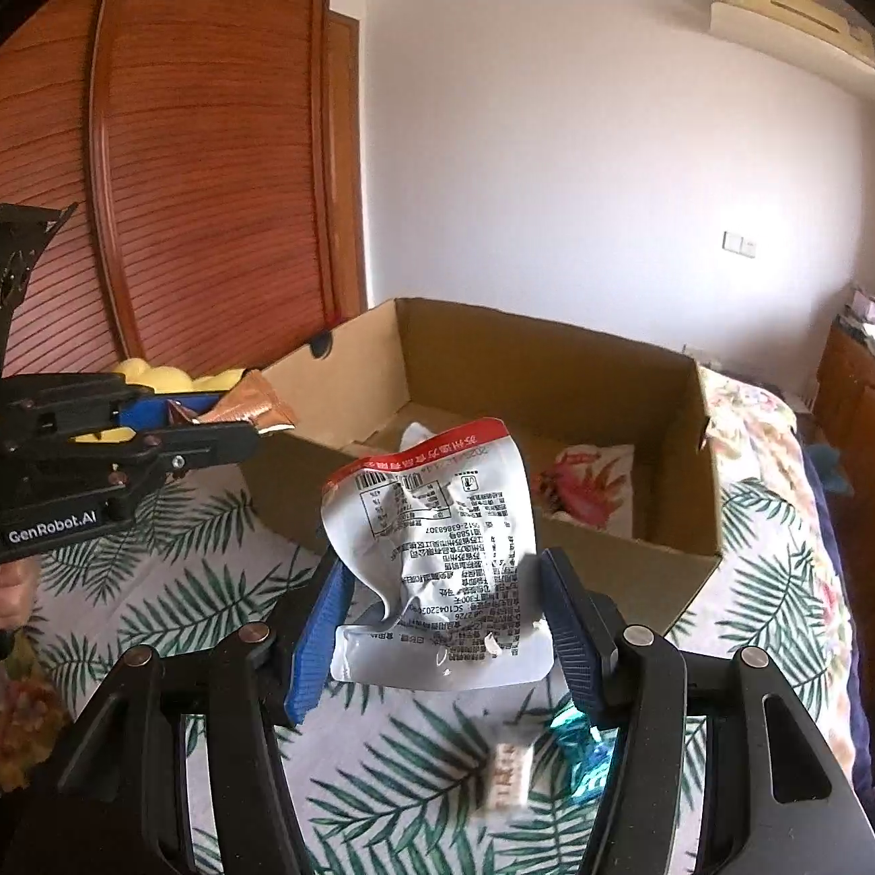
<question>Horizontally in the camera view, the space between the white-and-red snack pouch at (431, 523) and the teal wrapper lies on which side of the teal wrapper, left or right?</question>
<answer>left</answer>
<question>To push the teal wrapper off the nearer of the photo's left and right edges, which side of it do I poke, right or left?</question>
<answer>left</answer>
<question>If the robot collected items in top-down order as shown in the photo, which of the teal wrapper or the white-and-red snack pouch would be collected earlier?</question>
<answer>the white-and-red snack pouch</answer>
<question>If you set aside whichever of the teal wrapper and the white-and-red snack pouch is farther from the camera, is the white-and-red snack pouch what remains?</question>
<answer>yes</answer>
